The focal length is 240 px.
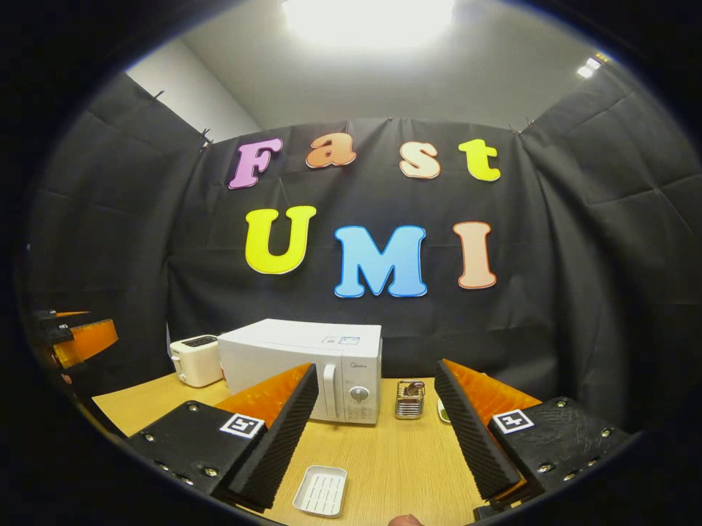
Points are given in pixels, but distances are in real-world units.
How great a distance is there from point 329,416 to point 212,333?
2.479 feet

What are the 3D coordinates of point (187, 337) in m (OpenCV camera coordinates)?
(-0.847, 0.415, 0.934)

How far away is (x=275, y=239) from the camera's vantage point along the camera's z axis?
0.941 meters

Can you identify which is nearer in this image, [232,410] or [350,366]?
[232,410]

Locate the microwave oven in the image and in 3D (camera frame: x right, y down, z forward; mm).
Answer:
(300, 341), at (-126, 216, 538)

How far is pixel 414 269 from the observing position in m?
0.846

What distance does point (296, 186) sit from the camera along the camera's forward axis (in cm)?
98.2

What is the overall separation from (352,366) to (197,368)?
0.526 meters

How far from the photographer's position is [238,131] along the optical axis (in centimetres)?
198.9

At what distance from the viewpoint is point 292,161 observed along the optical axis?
1.016 metres

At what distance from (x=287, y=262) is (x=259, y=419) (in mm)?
866

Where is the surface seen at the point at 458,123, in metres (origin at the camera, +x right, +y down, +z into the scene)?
(0.544, -0.853, 0.952)

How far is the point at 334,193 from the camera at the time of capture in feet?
3.106

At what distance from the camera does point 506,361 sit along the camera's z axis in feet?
2.277

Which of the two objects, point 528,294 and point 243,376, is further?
point 528,294

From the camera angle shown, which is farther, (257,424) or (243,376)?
(243,376)

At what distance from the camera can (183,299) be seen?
969mm

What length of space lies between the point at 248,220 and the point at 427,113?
2.364 metres
